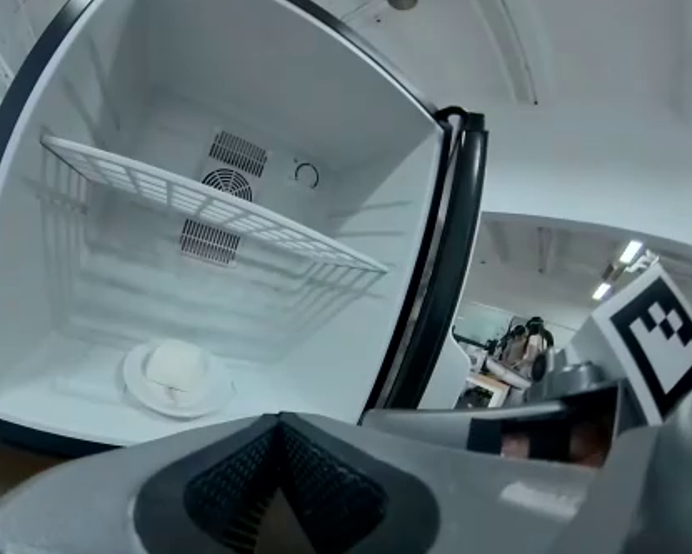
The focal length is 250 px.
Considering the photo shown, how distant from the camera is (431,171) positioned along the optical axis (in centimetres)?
30.8

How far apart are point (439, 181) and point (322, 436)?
1.058 feet

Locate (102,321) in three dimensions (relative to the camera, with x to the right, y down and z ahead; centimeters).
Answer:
(-33.7, 6.0, 24.6)

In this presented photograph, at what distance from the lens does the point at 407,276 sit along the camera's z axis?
0.299 m

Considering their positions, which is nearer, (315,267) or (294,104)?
(294,104)

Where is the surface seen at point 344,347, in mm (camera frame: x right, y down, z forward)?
(0, 93, 327)

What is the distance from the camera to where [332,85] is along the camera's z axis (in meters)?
0.267

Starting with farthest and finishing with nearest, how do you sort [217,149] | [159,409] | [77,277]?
[217,149] > [77,277] > [159,409]

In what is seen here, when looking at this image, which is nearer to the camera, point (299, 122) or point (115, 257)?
point (115, 257)

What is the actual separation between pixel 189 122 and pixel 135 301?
0.283 meters

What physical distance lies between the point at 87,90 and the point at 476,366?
2.585 m

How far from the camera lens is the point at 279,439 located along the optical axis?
0.092 meters

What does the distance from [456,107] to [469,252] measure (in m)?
0.189

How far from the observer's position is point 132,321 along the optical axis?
27.5 cm

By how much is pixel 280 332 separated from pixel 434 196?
32.4 cm

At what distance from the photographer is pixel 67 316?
0.666 ft

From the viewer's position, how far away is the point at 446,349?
31.1 cm

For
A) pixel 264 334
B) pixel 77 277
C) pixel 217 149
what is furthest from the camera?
pixel 264 334

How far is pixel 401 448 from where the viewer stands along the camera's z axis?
7.9cm

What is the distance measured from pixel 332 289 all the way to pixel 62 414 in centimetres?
35.1

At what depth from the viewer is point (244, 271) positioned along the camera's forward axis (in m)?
0.382

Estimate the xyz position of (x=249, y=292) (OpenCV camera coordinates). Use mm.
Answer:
(-158, 26, 391)
